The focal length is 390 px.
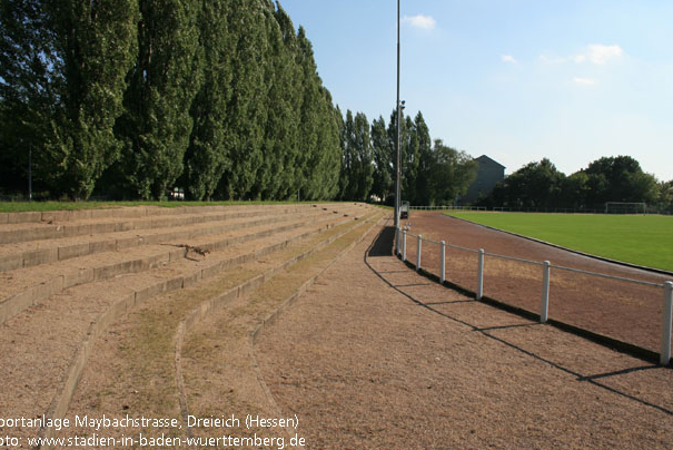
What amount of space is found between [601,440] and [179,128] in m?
16.2

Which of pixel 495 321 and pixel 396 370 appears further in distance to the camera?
pixel 495 321

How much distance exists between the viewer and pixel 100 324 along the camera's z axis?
4.43 m

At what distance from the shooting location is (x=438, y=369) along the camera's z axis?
4862 millimetres

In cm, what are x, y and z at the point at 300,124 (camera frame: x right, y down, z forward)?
(-306, -864, 3334)

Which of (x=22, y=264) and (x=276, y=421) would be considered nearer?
(x=276, y=421)

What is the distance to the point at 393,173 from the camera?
6891cm

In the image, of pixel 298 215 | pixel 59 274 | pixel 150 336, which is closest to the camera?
pixel 150 336

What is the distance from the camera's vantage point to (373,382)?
4395mm

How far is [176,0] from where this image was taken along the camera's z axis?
14886 mm

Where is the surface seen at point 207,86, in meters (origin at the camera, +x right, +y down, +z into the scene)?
(-6.16, -6.61, 18.48)

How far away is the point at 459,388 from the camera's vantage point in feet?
14.3

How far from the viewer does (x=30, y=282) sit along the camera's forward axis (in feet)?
16.3

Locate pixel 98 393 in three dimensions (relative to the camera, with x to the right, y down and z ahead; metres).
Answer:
(-1.99, 1.41, 3.25)

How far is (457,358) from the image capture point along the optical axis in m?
5.27

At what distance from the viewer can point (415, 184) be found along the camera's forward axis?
77266 millimetres

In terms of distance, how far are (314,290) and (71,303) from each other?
4.98m

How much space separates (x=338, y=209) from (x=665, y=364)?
29761 millimetres

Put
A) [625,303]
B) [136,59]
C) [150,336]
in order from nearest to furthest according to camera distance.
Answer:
[150,336], [625,303], [136,59]

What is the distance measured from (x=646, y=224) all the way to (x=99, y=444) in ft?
179

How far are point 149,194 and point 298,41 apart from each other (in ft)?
83.0

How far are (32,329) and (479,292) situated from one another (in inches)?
321

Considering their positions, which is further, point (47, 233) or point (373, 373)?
point (47, 233)
